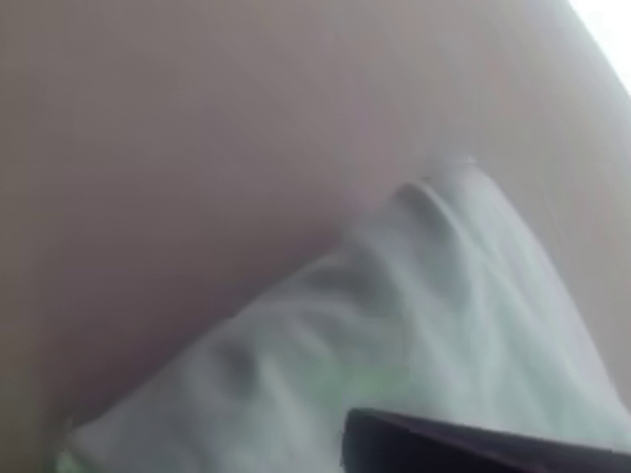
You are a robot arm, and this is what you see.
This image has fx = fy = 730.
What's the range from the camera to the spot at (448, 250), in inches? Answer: 6.8 inches
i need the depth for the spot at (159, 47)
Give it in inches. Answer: 8.7 inches
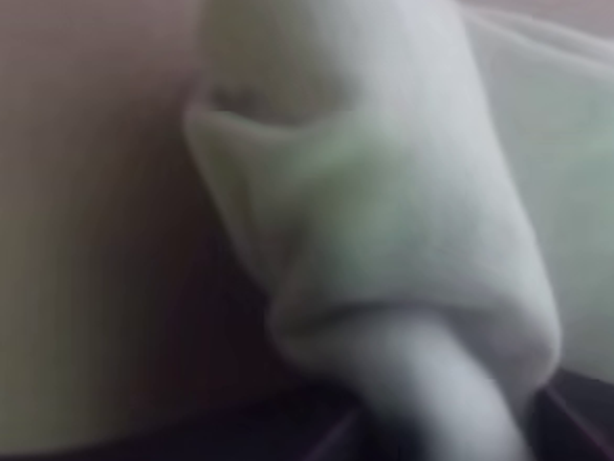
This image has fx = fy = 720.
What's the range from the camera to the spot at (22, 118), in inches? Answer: 4.0 inches
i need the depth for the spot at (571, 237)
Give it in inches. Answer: 4.1 inches
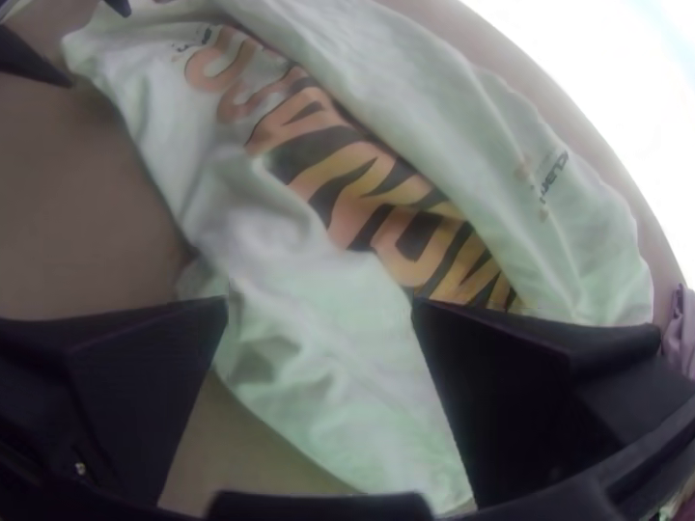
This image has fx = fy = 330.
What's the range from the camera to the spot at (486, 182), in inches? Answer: 8.1 inches
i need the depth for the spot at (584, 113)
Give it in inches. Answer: 11.9 inches
